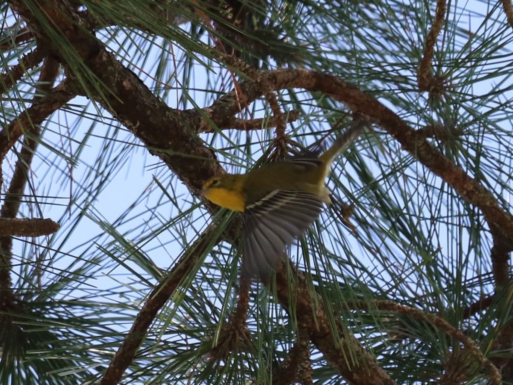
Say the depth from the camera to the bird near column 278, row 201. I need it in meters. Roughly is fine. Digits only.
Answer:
0.67
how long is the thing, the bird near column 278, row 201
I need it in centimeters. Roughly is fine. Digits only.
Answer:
14
